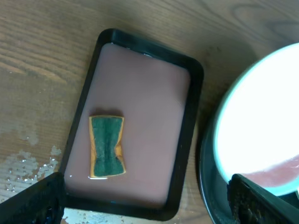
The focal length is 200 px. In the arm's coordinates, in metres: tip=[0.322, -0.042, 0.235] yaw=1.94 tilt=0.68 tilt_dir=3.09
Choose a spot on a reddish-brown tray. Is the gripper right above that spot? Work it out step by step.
Reddish-brown tray: pixel (146, 93)
Where the gripper would land: (100, 156)
Gap right in the picture ≈ 0.075 m
Gap up in the picture ≈ 0.106 m
Picture right, in the arm's axes = (cos(yaw), sin(yaw)) = (cos(1.94), sin(1.94)) = (-0.361, 0.933)
Picture up, in the arm's axes = (-sin(yaw), cos(yaw)) = (-0.933, -0.361)
Move = gap right × picture right + gap up × picture up = 0.075 × (-0.361, 0.933) + 0.106 × (-0.933, -0.361) = (-0.126, 0.032) m
Goal = tip + move = (0.322, -0.042) + (-0.126, 0.032) = (0.196, -0.010) m
Distance to move = √((-0.126)² + 0.032²) = 0.130 m
Lined up (within 0.02 m)? 0.130 ≥ 0.02, so no
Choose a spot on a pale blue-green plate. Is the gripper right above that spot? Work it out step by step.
Pale blue-green plate: pixel (283, 106)
Where the gripper would land: (100, 156)
Gap right in the picture ≈ 0.205 m
Gap up in the picture ≈ 0.065 m
Picture right, in the arm's axes = (cos(yaw), sin(yaw)) = (cos(1.94), sin(1.94)) = (-0.361, 0.933)
Picture up, in the arm's axes = (-sin(yaw), cos(yaw)) = (-0.933, -0.361)
Move = gap right × picture right + gap up × picture up = 0.205 × (-0.361, 0.933) + 0.065 × (-0.933, -0.361) = (-0.135, 0.168) m
Goal = tip + move = (0.322, -0.042) + (-0.135, 0.168) = (0.187, 0.126) m
Distance to move = √((-0.135)² + 0.168²) = 0.216 m
Lined up (within 0.02 m)? 0.216 ≥ 0.02, so no
